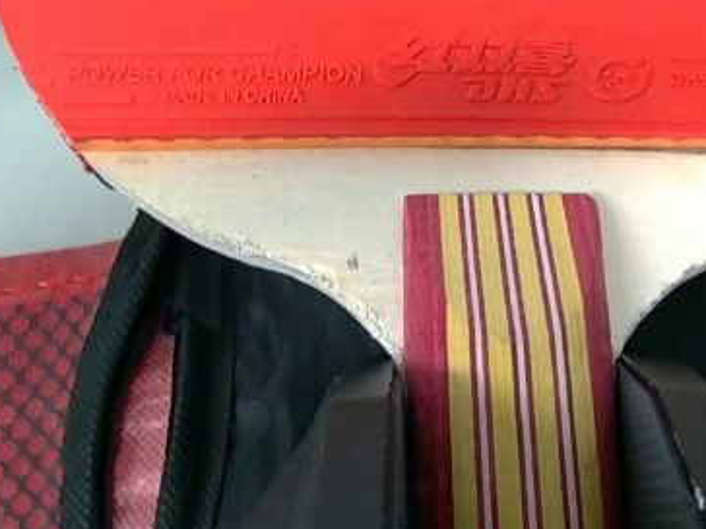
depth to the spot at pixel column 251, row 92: 10.7 centimetres
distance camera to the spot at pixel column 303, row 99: 10.6 centimetres
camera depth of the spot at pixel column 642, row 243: 9.6 centimetres
